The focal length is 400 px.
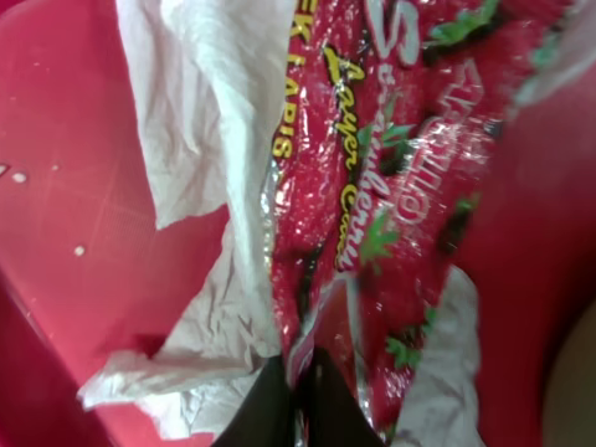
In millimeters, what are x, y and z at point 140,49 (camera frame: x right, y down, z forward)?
(-33, -36, 84)

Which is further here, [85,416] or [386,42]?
[85,416]

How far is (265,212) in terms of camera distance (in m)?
0.088

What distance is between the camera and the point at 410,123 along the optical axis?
0.280ft

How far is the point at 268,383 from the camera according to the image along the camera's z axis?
0.237 feet

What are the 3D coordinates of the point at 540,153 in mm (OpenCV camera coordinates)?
(59, -17, 96)

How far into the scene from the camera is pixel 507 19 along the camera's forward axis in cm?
8.2

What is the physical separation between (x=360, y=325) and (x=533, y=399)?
60mm

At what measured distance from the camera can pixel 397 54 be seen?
0.268 ft

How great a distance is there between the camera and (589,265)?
104mm

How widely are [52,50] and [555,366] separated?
14.6 centimetres

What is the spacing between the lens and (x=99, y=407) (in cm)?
10.3

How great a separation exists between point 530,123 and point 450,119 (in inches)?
0.92

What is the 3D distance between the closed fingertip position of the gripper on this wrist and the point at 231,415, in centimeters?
2.3

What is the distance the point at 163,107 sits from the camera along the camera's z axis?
0.087m

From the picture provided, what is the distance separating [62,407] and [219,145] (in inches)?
2.95

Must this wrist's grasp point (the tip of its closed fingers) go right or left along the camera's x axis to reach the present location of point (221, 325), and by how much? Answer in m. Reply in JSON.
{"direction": "left", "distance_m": 0.019}

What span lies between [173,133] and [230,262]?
3.1 cm

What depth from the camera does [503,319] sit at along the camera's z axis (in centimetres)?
10.5

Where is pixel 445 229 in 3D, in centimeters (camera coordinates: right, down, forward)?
(3.4, 0.1, 9.3)

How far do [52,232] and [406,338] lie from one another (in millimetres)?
86

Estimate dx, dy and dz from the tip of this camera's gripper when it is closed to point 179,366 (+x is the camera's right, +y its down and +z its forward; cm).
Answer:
(-3.0, 0.1, 0.3)
